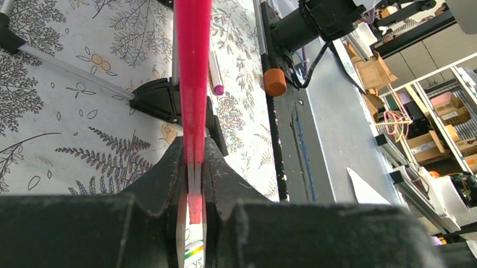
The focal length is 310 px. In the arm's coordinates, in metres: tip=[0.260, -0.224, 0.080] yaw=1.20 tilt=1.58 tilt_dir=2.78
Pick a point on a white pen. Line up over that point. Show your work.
White pen: at (215, 71)
Spot straight below the gripper: (110, 194)
Gap right in the image: about 0.092 m
Gap up in the image: about 0.169 m
Image right, in the arm's axes = (cos(yaw), sin(yaw)) = (cos(1.20), sin(1.20)) = (0.362, 0.932)
Image up, in the arm's axes = (-sin(yaw), cos(yaw)) = (-0.932, 0.362)
Move = gap right * image right + gap up * image up = 0.092 * (0.362, 0.932) + 0.169 * (-0.932, 0.362) = (-0.124, 0.147) m
Target = tip + move = (0.260, -0.224) + (-0.124, 0.147) = (0.136, -0.077) m
Length of the move = sqrt((-0.124)^2 + 0.147^2) = 0.192 m
Already lined up (within 0.02 m)? 0.192 >= 0.02, so no
